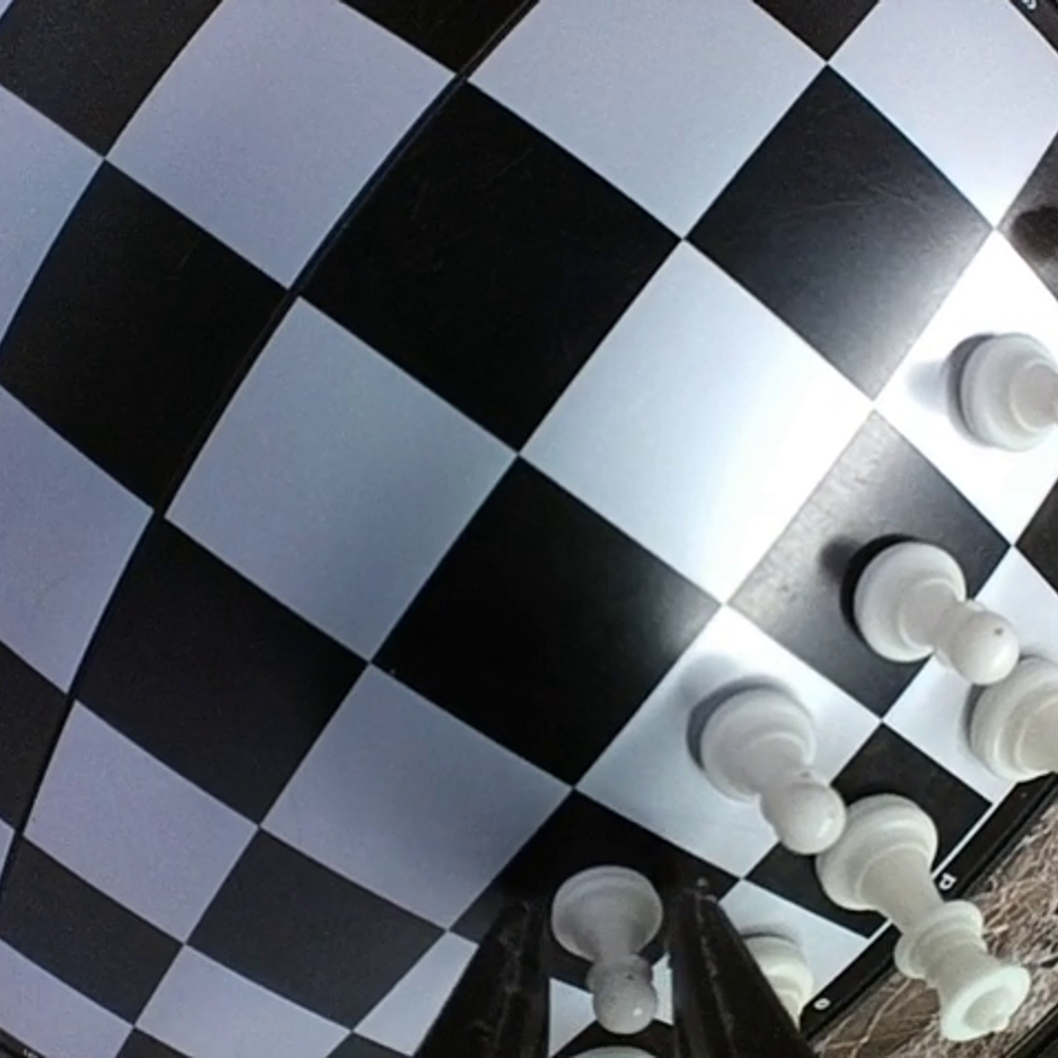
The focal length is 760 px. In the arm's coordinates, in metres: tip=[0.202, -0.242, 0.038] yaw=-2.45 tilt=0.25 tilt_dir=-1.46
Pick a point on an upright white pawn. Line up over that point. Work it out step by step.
Upright white pawn: at (618, 953)
Going straight down, the gripper lands at: (612, 933)
Gap right in the picture ~ 0.000 m
Gap up in the picture ~ 0.000 m
Picture right, in the arm's axes = (cos(yaw), sin(yaw)) = (cos(-2.45), sin(-2.45)) = (-0.770, -0.638)
Picture up, in the arm's axes = (-sin(yaw), cos(yaw)) = (0.638, -0.770)
Move = gap right * picture right + gap up * picture up = 0.000 * (-0.770, -0.638) + 0.000 * (0.638, -0.770) = (0.000, 0.000) m
Goal = tip + move = (0.202, -0.242) + (0.000, 0.000) = (0.202, -0.242) m
Distance to move = sqrt(0.000**2 + 0.000**2) = 0.000 m
Already lined up (within 0.02 m)? 0.000 < 0.02, so yes
